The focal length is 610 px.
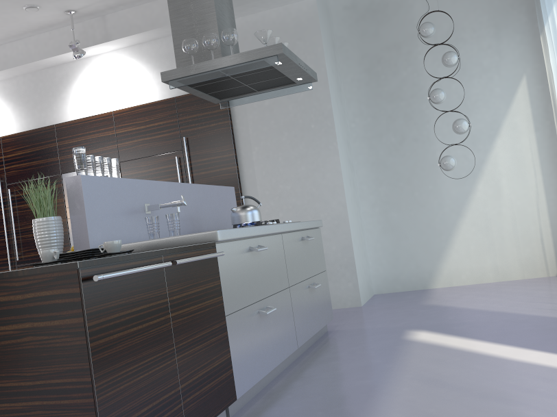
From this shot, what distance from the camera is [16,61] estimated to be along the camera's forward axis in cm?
702

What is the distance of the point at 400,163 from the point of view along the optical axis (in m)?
6.87

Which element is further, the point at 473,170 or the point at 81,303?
the point at 473,170

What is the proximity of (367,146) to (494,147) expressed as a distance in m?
1.36

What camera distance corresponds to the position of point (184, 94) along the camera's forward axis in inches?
264

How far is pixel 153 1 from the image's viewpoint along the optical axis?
6.49 m

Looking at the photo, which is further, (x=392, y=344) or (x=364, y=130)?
(x=364, y=130)

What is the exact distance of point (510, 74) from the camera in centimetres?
653

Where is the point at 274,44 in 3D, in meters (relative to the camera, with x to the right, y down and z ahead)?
(-0.03, -1.09, 4.05)

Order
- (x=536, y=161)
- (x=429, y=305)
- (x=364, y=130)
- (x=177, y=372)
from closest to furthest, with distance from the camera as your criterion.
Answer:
(x=177, y=372) < (x=429, y=305) < (x=536, y=161) < (x=364, y=130)

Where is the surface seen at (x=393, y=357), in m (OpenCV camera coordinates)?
(0.70, 0.91, 3.75)

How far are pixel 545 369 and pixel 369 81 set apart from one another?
454 cm

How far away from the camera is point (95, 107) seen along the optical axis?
7.05 meters

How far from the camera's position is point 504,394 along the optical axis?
8.96 ft

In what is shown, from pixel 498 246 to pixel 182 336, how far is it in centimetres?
494

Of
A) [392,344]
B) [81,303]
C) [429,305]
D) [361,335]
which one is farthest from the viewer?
[429,305]

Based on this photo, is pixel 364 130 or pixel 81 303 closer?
pixel 81 303

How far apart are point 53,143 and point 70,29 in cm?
135

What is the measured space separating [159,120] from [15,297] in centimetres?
496

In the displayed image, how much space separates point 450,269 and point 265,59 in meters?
3.70

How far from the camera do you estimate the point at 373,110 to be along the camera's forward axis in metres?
6.96

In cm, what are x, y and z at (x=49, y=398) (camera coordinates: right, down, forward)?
(-73, 61, 193)

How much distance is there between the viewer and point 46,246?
309 cm
